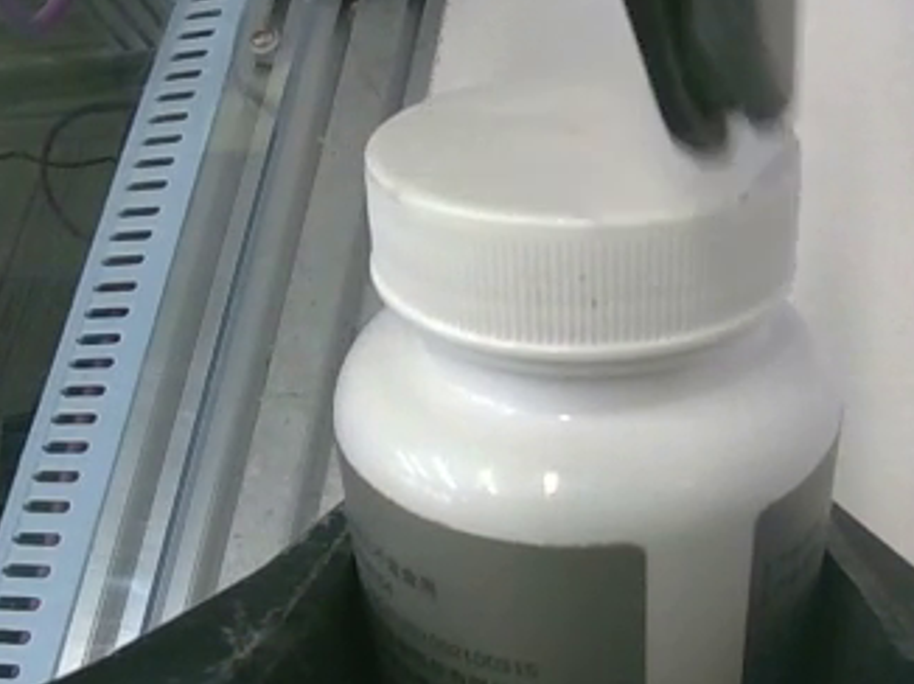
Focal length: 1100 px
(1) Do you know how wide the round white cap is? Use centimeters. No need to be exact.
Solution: 4
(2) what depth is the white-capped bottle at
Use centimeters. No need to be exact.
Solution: 9
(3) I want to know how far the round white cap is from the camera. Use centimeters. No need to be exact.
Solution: 8
